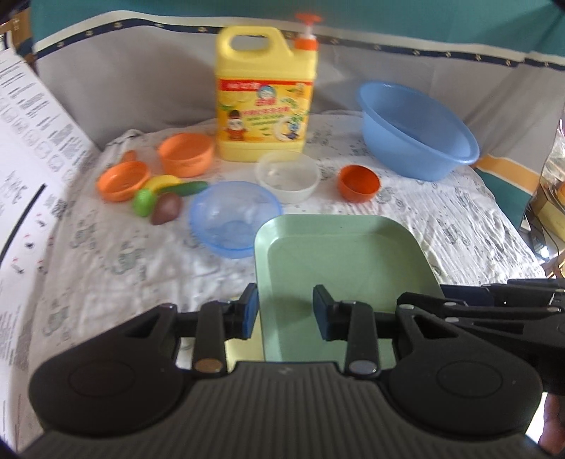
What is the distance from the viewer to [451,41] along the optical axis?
0.376m

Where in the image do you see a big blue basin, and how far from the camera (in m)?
(417,131), 0.550 m

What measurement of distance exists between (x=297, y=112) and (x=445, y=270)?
32.2 cm

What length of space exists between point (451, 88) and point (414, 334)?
0.661 m

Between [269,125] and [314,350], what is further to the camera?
[269,125]

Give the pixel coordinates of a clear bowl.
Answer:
[288, 175]

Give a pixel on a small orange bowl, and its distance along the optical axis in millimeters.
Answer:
(359, 183), 399 millimeters

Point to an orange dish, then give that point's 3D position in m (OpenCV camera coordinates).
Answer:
(122,180), at (-0.271, -0.077, 0.374)

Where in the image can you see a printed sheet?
[32, 170]

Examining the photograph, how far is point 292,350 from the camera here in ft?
0.468

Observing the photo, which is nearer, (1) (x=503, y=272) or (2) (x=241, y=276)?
(2) (x=241, y=276)

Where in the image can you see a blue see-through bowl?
(233,215)

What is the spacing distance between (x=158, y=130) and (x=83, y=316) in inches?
17.05

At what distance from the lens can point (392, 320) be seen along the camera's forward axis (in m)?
0.091

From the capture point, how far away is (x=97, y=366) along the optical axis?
49mm

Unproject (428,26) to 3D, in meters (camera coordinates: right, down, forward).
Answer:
(0.297, -0.413, 0.361)

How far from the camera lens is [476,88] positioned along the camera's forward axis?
1.494 ft

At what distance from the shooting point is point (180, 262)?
0.957 feet

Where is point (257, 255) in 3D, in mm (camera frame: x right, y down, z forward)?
(-18, 19, 173)

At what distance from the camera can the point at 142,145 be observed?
1.446ft

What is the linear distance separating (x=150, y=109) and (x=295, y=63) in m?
0.342

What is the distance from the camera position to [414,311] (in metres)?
0.090

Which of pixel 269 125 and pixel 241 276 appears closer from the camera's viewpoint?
pixel 241 276
